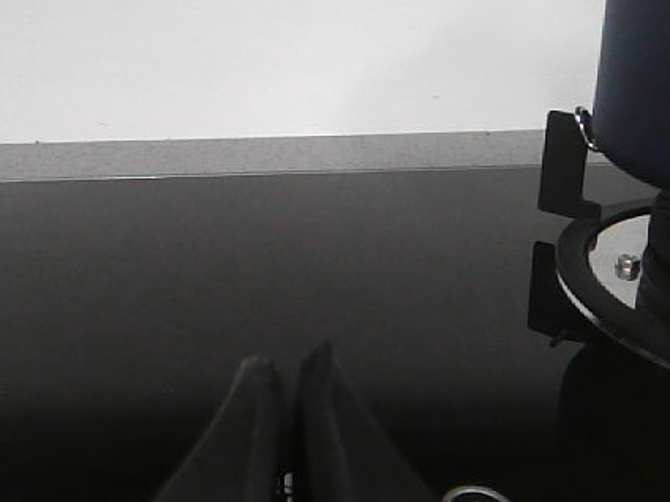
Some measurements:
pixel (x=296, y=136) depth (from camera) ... 557 mm
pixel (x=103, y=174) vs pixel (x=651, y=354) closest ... pixel (x=651, y=354)
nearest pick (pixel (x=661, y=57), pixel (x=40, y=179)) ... pixel (x=661, y=57)
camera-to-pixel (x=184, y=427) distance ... 262 mm
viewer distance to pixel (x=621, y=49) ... 283 mm
